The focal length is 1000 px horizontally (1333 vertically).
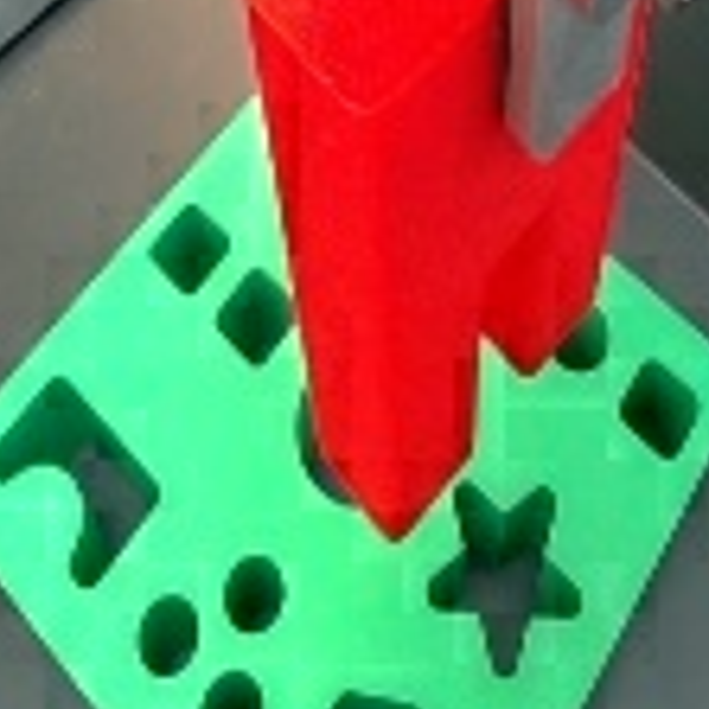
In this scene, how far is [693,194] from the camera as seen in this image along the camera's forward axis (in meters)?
0.48

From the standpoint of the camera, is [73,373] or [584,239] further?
[73,373]

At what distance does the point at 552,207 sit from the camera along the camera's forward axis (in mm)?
181

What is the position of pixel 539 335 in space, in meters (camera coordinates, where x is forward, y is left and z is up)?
(0.216, -0.041, 0.003)

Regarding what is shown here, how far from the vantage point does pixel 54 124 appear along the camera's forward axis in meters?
0.51

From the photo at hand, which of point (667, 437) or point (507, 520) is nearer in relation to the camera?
point (507, 520)

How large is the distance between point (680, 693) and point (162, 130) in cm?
31.3

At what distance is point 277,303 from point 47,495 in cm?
10.7

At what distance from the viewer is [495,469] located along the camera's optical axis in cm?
38.5

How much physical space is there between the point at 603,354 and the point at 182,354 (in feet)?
0.56

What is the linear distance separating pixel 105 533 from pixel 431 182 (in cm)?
30.5

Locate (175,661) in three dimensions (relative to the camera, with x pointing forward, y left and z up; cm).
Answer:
(40.7, 6.9, -8.8)

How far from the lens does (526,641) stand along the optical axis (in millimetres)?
363

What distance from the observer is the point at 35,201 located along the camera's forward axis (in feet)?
1.63

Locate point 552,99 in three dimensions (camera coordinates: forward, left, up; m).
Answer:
(0.141, -0.029, 0.028)

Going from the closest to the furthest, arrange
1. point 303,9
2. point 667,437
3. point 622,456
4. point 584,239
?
point 303,9 → point 584,239 → point 622,456 → point 667,437

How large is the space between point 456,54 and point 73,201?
39.4 cm

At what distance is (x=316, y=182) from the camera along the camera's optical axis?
0.477 feet

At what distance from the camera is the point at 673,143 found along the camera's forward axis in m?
0.48

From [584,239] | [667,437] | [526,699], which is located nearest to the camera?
[584,239]

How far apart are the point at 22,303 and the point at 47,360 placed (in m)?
0.08

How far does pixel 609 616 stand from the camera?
364 mm

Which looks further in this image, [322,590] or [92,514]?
[92,514]
